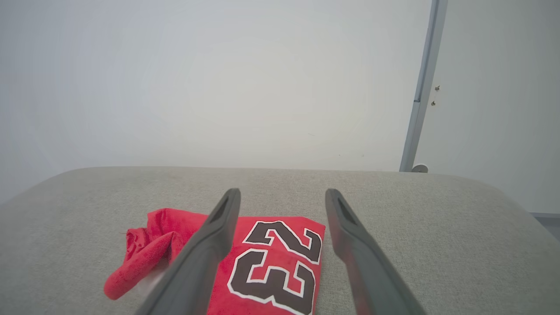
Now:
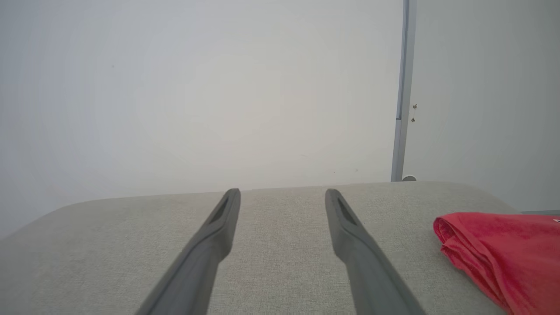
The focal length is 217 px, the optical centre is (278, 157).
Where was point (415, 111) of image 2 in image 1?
[437, 94]
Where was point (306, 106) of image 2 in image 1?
[314, 81]
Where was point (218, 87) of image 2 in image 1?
[218, 55]
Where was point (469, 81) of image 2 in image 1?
[503, 64]
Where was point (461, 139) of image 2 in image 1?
[483, 129]
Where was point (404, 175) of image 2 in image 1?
[415, 162]
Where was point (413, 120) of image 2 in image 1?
[433, 103]
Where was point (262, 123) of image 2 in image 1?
[264, 98]
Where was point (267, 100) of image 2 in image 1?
[270, 72]
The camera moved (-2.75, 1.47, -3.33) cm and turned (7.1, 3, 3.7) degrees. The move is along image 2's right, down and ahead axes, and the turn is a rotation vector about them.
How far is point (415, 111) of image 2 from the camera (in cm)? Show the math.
In image 1: (437, 94)
Lens distortion: small
With the camera's turn undone = (437, 94) rotated by (-7.1, -3, -3.7) degrees = (413, 115)
Disparity in y = 115 - 111 = 4 px, too small to triangulate
Depth by eye: about 60.4 cm
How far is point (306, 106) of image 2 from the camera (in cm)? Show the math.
In image 1: (314, 81)
Lens distortion: small
With the camera's turn undone = (314, 81) rotated by (-7.1, -3, -3.7) degrees = (297, 109)
Disparity in x = 297 - 306 = -9 px, too small to triangulate
Depth by eye: about 58.5 cm
